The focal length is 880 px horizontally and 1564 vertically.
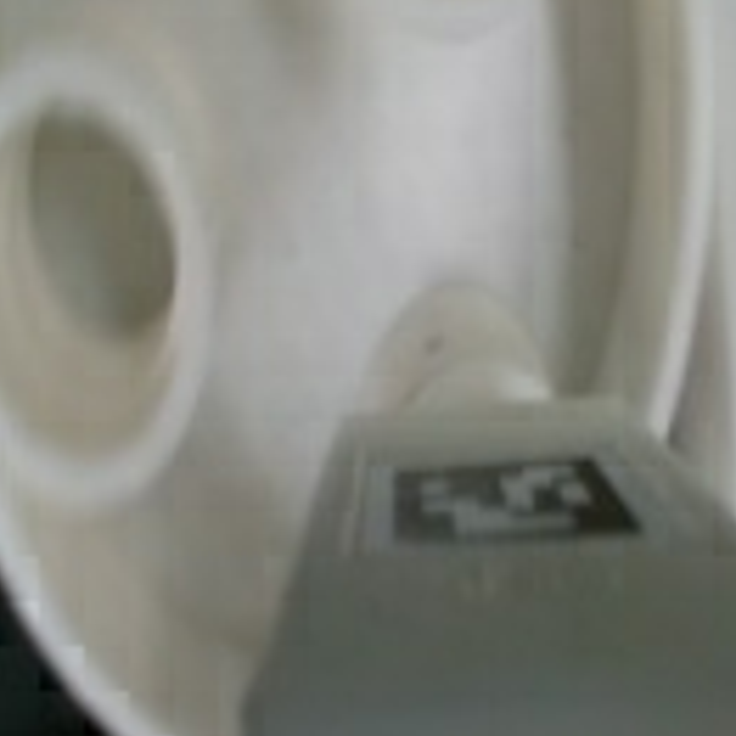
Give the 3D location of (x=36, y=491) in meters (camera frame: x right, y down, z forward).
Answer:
(-0.046, 0.010, 0.129)

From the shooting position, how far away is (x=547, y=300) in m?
0.145

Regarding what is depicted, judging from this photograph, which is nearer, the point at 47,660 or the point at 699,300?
the point at 699,300

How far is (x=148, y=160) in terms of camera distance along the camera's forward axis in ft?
0.427

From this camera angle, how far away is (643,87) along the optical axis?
0.129m

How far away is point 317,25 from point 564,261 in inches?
1.74

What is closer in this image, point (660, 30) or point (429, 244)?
point (660, 30)

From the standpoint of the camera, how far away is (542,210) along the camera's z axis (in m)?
0.142

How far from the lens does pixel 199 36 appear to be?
0.440ft

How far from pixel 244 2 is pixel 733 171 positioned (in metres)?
0.072

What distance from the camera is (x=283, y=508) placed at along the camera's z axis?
149 millimetres

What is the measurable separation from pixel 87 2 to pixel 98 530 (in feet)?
0.144

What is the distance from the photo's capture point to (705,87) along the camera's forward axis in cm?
11.9

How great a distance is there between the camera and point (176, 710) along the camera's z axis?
0.134 meters

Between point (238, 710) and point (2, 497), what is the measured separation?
1.49 inches

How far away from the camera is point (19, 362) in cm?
13.2

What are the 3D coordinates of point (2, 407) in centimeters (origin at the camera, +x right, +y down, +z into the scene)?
(-4.9, 0.3, 12.6)

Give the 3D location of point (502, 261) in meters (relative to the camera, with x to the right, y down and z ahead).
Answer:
(0.022, -0.010, 0.144)
